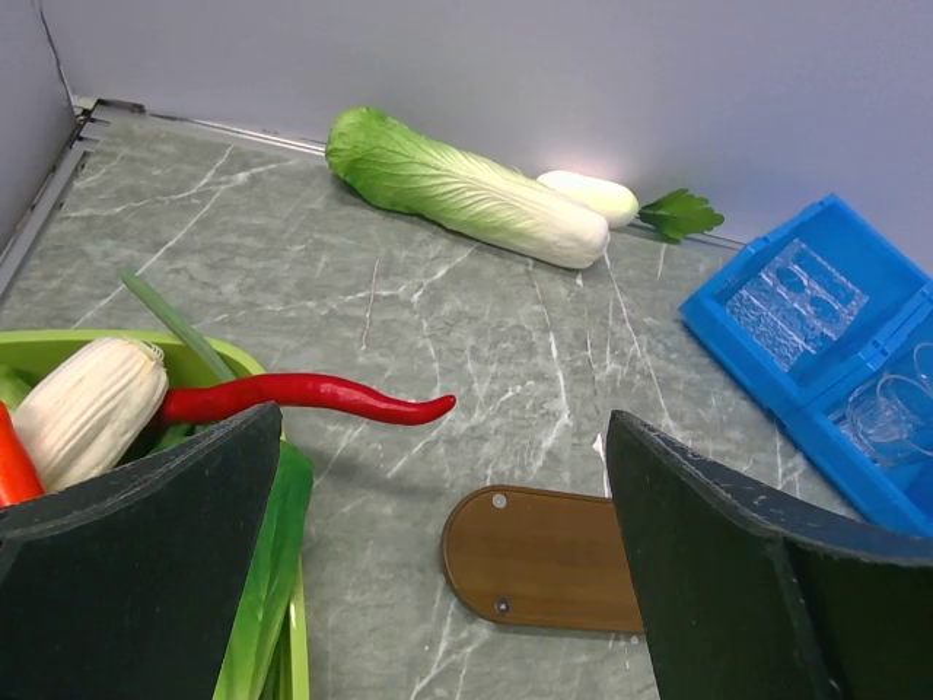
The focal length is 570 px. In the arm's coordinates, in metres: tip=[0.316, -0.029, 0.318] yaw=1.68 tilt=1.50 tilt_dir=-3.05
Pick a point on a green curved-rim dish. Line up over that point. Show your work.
Green curved-rim dish: at (187, 356)
Where the gripper would land: (330, 624)
Error right in the picture ≈ -0.124 m
Error up in the picture ≈ 0.144 m
Picture right, in the arm's axes = (cos(yaw), sin(yaw)) = (cos(1.68), sin(1.68)) = (-0.109, 0.994)
Picture up, in the arm's axes = (-sin(yaw), cos(yaw)) = (-0.994, -0.109)
Move = error right × picture right + error up × picture up = -0.124 × (-0.109, 0.994) + 0.144 × (-0.994, -0.109) = (-0.130, -0.139) m
Goal = tip + move = (0.316, -0.029) + (-0.130, -0.139) = (0.186, -0.168) m
Distance to move = √((-0.130)² + (-0.139)²) = 0.190 m
Lined up before moving (within 0.02 m)? 0.190 ≥ 0.02, so no
